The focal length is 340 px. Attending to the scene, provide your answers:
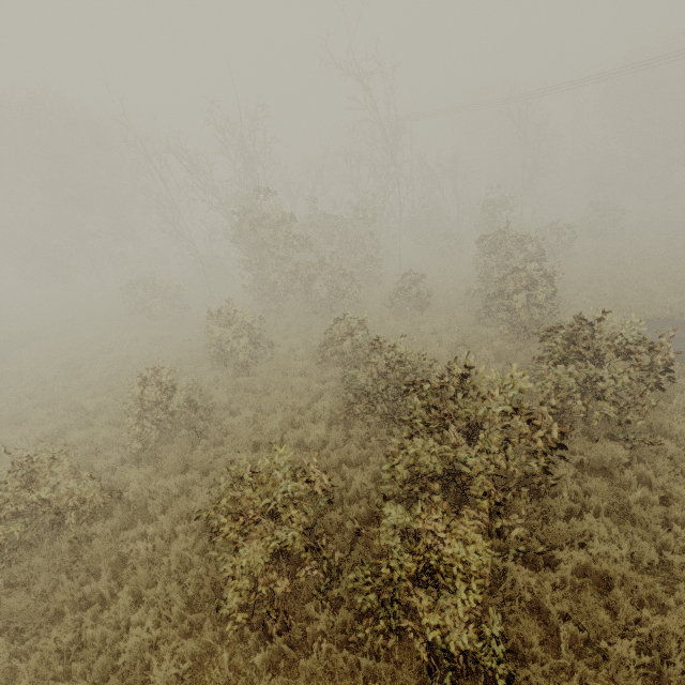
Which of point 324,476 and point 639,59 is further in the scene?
point 639,59

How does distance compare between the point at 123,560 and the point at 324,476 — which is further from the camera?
the point at 123,560

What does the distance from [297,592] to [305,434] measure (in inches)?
142

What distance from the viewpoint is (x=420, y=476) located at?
555 cm

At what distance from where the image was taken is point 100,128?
26.4 metres

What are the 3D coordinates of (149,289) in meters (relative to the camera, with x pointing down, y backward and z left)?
(-3.07, -19.83, 11.18)

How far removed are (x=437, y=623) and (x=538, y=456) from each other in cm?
284

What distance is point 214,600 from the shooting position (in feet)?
17.5

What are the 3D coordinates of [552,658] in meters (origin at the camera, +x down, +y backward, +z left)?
(4.16, -4.51, -2.77)

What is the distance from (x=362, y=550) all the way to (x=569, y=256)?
24753 mm

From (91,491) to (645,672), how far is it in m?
9.22

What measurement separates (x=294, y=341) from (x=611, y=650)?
39.3 feet

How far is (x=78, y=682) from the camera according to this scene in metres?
4.73

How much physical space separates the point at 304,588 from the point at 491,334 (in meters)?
10.6

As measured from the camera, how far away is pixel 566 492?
6.45 meters

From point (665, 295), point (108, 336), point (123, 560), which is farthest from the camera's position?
point (108, 336)

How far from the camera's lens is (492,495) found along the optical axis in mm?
5117

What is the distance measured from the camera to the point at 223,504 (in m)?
5.09

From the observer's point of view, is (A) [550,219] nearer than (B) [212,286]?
No

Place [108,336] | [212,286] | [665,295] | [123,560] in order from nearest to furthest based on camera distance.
[123,560] → [665,295] → [108,336] → [212,286]

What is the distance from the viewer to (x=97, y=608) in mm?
5590

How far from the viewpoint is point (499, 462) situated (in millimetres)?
5133
